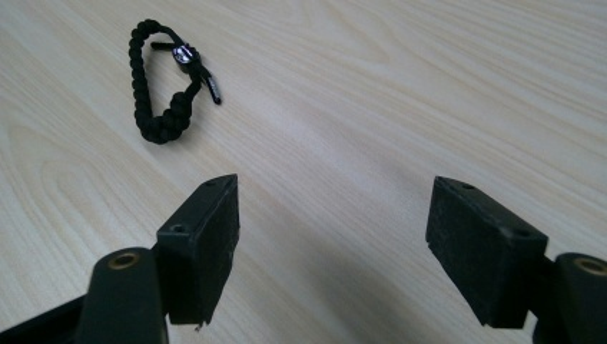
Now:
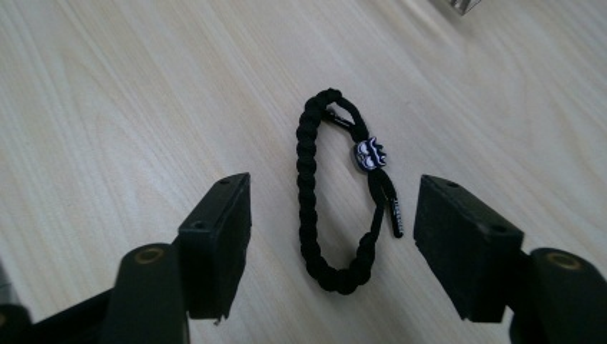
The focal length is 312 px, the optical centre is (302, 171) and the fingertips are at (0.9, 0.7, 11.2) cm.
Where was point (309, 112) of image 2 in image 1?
[134, 36]
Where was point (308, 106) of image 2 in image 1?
[133, 34]
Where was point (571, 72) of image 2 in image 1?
out of view
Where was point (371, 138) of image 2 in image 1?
[183, 42]
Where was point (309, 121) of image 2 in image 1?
[134, 41]
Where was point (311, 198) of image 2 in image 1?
[144, 91]
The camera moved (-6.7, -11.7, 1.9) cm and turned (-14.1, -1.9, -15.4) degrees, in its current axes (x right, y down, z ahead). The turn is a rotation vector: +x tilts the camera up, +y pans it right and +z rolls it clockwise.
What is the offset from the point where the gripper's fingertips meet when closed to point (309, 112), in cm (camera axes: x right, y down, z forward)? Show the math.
Same point in image 1: (134, 36)
Lens distortion: small
Without the rotation = (134, 36) rotated by (14.1, 1.9, 15.4) degrees = (178, -112)
Shift in y = -112 − 112 = -224 px
Pixels from centre = -112 − 171 = -283 px
Depth = (focal length × move down − pixels from centre × move ahead) / shift = (312 × (-11.7) − (-283) × 1.9) / (-224) = (-3650.4 − (-537.7)) / (-224) = -3112.7 / (-224) = 13.9 cm
Right of the camera = (x − centre x) × depth / focal length = (309 − 302) × 13.9 / 312 = 0.3 cm
Down from the camera = (y − centre y) × depth / focal length = (112 − 171) × 13.9 / 312 = -2.6 cm
Offset = (right, down, depth) − fingertips = (0.3, -2.6, 13.9) − (0.9, 0.7, 11.2) = (-0.6, -3.3, 2.7) cm
If I closed now, would that point be between the fingertips? no
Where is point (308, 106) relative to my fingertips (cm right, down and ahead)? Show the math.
Same point in image 1: (133, 34)
Lens distortion: small
Without the rotation = (133, 34) rotated by (14.1, 1.9, 15.4) degrees = (178, -115)
Shift in y = -115 − 106 = -221 px
Pixels from centre = -115 − 171 = -286 px
Depth = (focal length × move down − pixels from centre × move ahead) / shift = (312 × (-11.7) − (-286) × 1.9) / (-221) = (-3650.4 − (-543.4)) / (-221) = -3107 / (-221) = 14.1 cm
Right of the camera = (x − centre x) × depth / focal length = (308 − 302) × 14.1 / 312 = 0.3 cm
Down from the camera = (y − centre y) × depth / focal length = (106 − 171) × 14.1 / 312 = -2.9 cm
Offset = (right, down, depth) − fingertips = (0.3, -2.9, 14.1) − (0.9, 0.7, 11.2) = (-0.6, -3.6, 2.9) cm
If I closed now, would that point be between the fingertips? no
